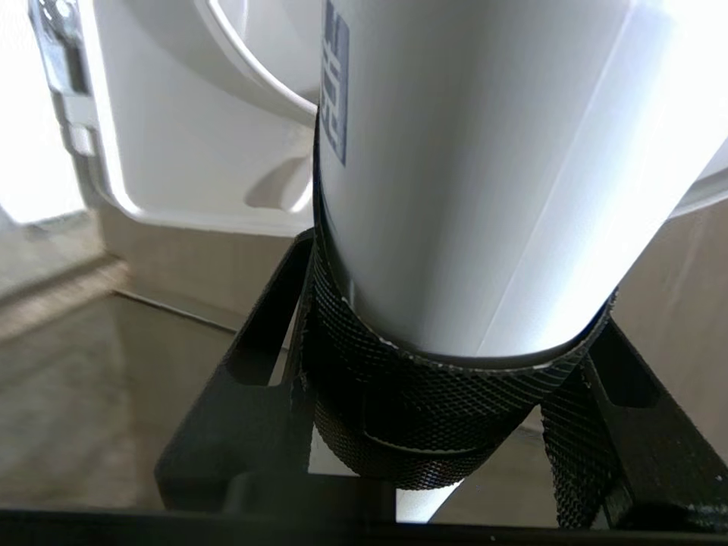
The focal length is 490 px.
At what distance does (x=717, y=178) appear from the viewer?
0.279 meters

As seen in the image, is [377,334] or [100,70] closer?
[377,334]

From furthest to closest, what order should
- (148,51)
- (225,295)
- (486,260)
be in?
(225,295) > (148,51) > (486,260)

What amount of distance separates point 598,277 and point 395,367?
3.3 cm

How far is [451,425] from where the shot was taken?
0.085 m

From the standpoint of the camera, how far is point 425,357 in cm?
7.6

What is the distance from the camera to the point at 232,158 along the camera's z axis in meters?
0.331

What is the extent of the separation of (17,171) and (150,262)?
51.4 cm

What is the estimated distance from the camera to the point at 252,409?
0.077 m

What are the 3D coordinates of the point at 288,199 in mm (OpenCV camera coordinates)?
(-51, -50, 332)

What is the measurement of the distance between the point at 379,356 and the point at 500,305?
21 millimetres

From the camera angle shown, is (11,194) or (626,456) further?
(11,194)

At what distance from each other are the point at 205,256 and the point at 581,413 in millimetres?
769

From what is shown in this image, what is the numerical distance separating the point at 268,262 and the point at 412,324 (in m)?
0.699

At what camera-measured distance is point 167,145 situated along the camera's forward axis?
0.339 meters

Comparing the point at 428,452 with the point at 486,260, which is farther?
the point at 428,452

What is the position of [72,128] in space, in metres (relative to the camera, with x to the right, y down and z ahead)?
(-0.205, -0.102, 0.351)

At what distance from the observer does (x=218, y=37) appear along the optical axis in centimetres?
29.4

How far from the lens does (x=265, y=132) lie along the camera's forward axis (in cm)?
31.7

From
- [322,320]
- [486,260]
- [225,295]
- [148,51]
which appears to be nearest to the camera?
[486,260]

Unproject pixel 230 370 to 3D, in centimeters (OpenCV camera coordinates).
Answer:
(-2.2, 1.6, 8.4)

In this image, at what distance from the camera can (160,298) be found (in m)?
0.857

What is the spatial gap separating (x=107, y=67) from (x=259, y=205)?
131 millimetres
